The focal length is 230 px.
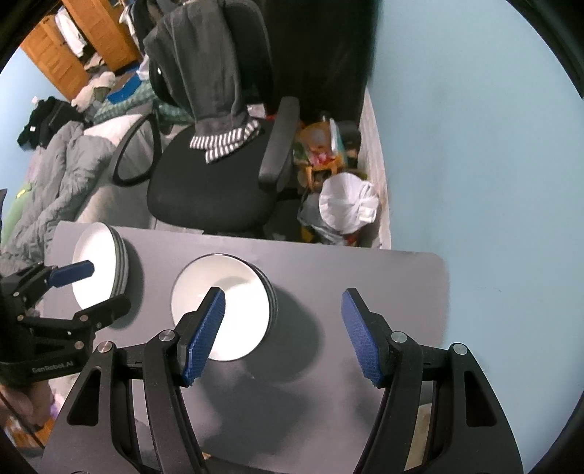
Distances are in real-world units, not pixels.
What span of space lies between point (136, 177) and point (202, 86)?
0.364m

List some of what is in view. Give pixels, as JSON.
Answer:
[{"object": "rumpled grey blanket", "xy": [55, 174]}]

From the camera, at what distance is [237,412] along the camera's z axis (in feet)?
0.816

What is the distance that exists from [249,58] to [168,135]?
3.766ft

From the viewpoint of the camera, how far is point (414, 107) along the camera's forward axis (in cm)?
35.0

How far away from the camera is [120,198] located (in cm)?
89.6

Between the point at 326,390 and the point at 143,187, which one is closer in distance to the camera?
the point at 326,390

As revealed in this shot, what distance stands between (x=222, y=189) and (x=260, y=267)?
1.233 feet

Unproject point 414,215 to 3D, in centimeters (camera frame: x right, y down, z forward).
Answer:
(27.2, -4.3, 41.0)

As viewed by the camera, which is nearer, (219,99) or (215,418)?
(215,418)

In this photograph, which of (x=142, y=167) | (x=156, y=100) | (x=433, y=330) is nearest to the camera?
(x=433, y=330)

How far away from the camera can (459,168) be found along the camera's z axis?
0.230 m

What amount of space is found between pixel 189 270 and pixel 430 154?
0.410 meters

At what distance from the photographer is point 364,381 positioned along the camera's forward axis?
239 mm

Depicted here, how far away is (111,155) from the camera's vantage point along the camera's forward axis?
2.552 ft

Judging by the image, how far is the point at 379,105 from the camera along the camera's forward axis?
0.599m

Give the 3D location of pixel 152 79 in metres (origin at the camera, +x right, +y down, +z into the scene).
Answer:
(-0.413, -0.500, 0.506)

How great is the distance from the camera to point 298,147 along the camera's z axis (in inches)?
31.98
